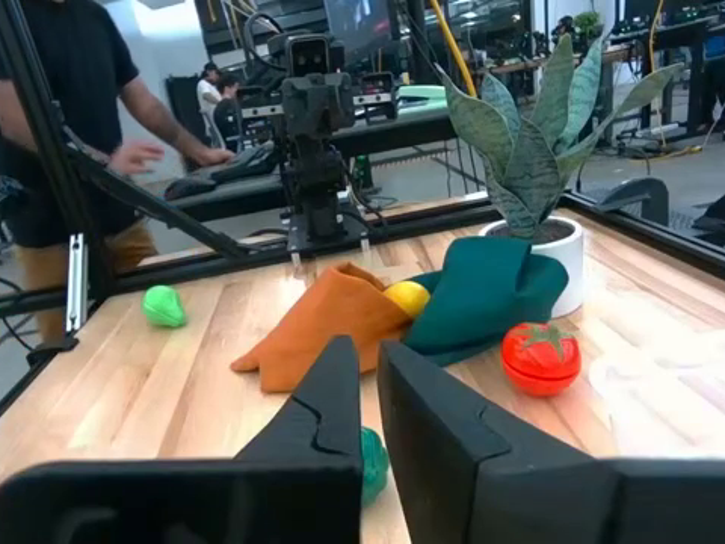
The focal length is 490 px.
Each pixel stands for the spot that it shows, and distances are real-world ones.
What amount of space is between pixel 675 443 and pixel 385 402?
0.311 metres

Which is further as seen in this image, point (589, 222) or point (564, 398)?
point (589, 222)

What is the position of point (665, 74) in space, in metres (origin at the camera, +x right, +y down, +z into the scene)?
(0.219, -0.143, 0.380)

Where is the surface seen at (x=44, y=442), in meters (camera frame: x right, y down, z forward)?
(-0.287, 0.154, 0.413)

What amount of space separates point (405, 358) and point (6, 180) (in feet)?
3.417

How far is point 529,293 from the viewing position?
40.2 cm

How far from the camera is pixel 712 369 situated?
1.270 feet

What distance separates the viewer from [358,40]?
113.3cm

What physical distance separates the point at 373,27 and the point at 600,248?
0.715 metres

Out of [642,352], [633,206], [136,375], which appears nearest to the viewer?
[642,352]

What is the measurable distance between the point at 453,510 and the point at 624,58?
15.207ft

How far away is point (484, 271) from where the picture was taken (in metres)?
0.433

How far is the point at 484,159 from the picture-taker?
18.06 inches

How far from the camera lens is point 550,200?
47.1 cm

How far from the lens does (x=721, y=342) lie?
41.0 cm

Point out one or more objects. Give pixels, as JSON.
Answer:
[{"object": "person", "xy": [98, 94]}]

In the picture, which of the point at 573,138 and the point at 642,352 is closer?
the point at 642,352

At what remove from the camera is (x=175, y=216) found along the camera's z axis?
74.8cm
